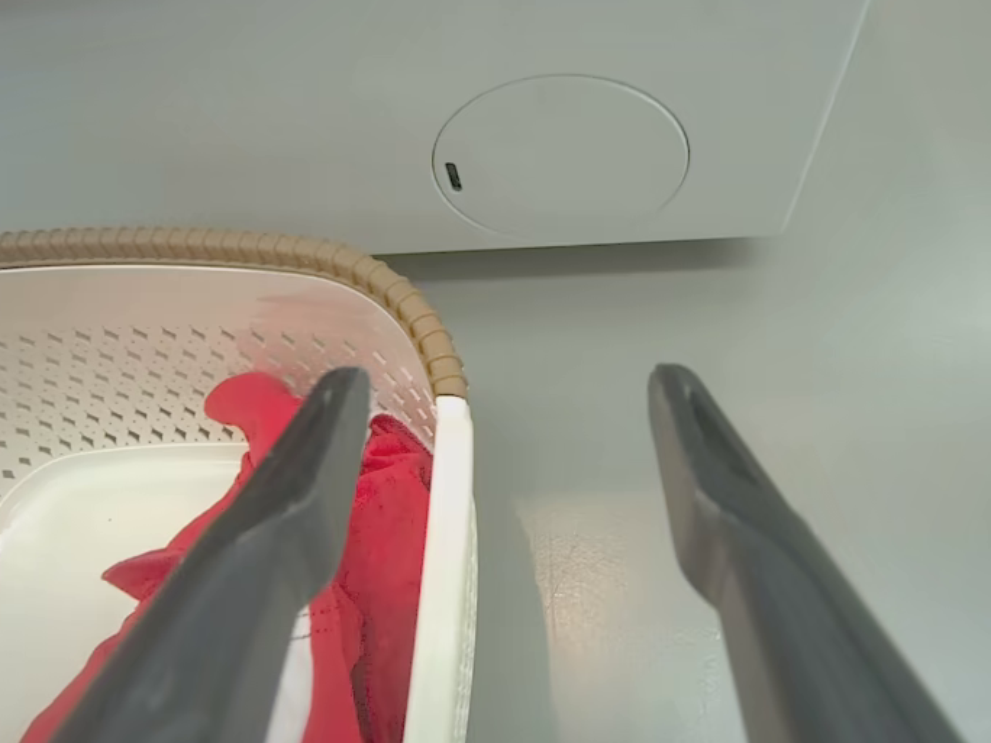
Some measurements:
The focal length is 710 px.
Question: What does the round cover measure across?
Answer: roughly 11.4 cm

Question: Along the viewing direction, how far away is the round cover?
Answer: roughly 32.2 cm

